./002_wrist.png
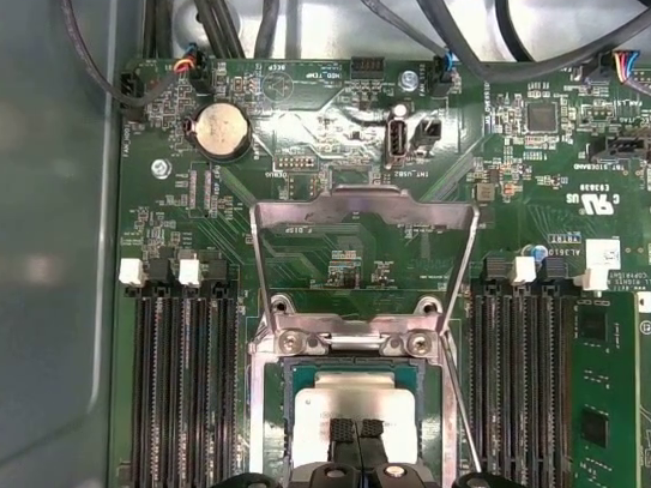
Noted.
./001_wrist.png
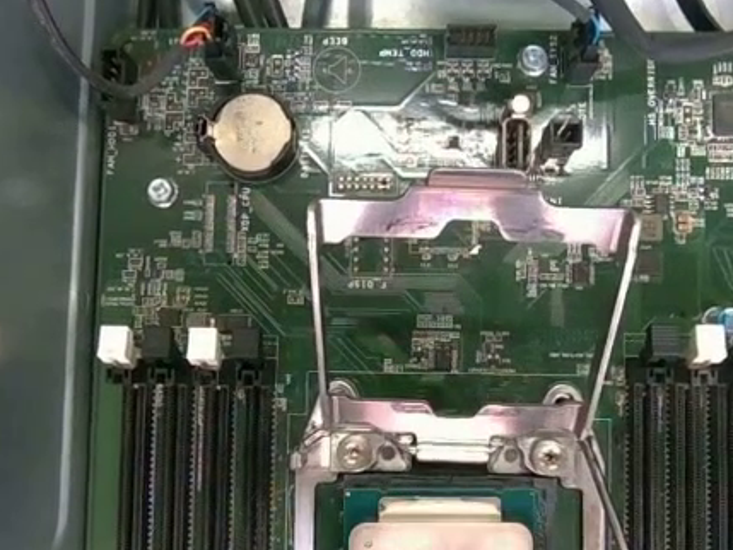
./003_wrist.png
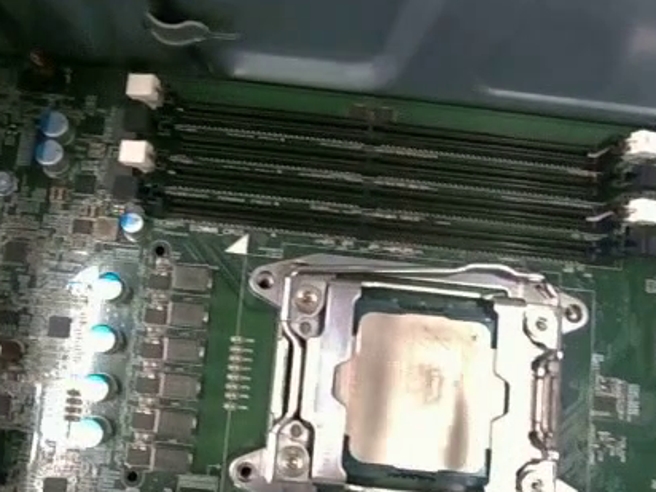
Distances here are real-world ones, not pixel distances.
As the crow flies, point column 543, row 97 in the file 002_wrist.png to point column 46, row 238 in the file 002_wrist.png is 18 centimetres.
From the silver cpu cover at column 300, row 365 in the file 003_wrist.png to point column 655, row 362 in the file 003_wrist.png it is 11 centimetres.
